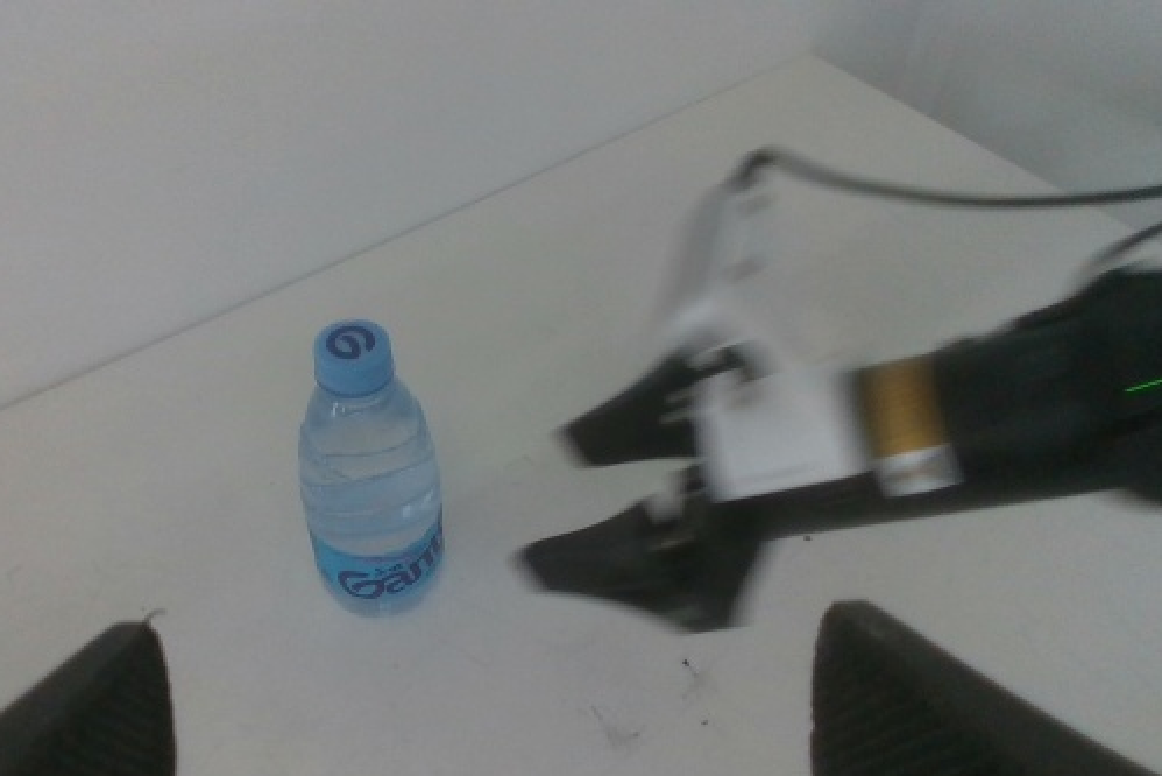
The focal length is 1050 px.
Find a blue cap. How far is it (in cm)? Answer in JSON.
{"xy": [355, 360], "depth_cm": 41.4}
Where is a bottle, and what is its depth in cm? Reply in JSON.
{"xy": [371, 481], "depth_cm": 44.9}
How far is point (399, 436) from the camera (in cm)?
45.2
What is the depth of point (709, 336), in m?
0.34
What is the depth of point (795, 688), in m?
0.49
